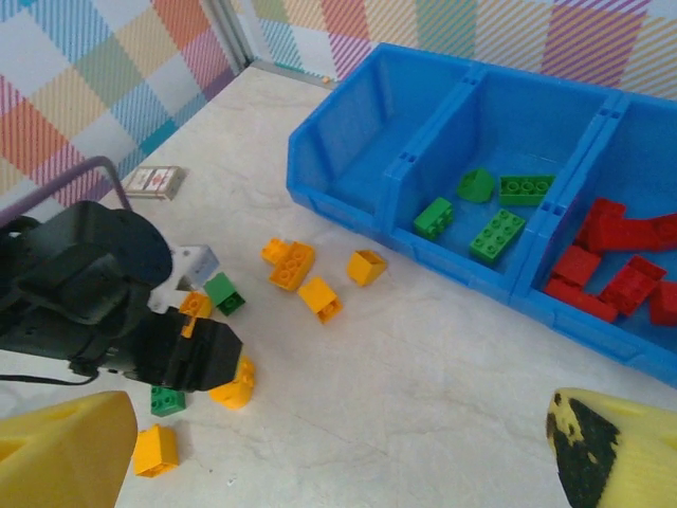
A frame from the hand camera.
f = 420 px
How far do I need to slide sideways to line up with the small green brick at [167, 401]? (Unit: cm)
18.8cm to the left
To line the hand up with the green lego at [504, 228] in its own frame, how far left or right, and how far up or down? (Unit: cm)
19.2cm to the right, then 10.9cm down
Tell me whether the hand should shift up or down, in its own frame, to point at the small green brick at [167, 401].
down
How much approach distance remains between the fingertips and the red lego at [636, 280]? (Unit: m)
0.288m
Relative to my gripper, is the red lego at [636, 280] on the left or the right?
right
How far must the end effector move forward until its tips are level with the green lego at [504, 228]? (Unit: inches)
14.7in
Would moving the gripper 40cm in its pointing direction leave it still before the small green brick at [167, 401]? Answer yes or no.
no
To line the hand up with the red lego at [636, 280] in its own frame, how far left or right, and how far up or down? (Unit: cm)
29.6cm to the right, then 13.0cm down
